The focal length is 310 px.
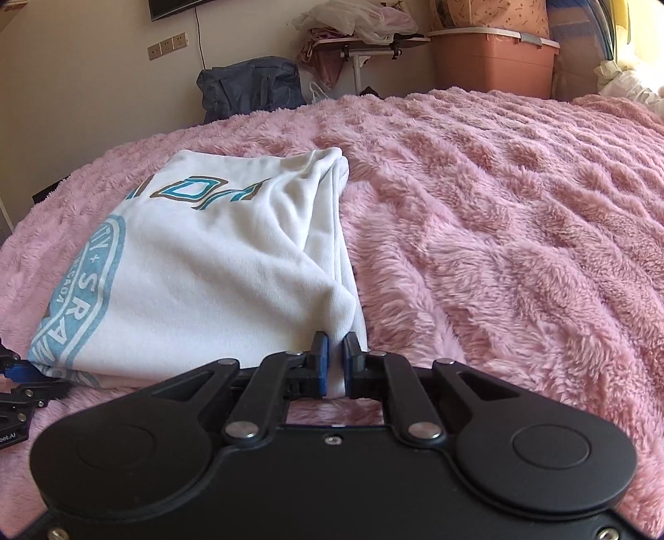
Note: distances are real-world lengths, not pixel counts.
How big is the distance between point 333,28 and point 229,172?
116.8 centimetres

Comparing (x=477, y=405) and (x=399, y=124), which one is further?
(x=399, y=124)

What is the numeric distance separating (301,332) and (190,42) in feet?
6.098

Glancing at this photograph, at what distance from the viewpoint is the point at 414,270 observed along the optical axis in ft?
0.644

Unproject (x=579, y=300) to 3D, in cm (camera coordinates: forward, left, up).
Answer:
(14.9, -15.7, -2.1)

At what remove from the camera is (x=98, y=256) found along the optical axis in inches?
7.03

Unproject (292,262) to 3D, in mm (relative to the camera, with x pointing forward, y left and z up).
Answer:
(158, 20, 3)

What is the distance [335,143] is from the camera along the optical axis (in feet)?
1.319

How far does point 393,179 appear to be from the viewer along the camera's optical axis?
0.934ft

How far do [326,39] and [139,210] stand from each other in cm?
128.5

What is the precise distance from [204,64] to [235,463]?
186.5cm

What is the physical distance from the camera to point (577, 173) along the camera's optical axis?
0.278m

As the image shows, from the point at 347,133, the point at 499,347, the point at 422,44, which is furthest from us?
the point at 422,44

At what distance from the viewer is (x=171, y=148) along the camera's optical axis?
643 millimetres

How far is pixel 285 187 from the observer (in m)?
0.229

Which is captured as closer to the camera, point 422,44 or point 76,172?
point 76,172

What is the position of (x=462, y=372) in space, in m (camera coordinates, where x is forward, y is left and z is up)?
(0.079, -0.037, -0.030)

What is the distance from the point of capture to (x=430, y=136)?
1.187 ft

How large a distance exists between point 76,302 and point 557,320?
0.306m

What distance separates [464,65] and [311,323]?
4.576ft

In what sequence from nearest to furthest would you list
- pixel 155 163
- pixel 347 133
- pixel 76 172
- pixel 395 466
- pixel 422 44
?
pixel 395 466 < pixel 347 133 < pixel 155 163 < pixel 76 172 < pixel 422 44

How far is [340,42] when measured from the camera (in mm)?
1104

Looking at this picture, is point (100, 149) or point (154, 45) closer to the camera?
point (154, 45)
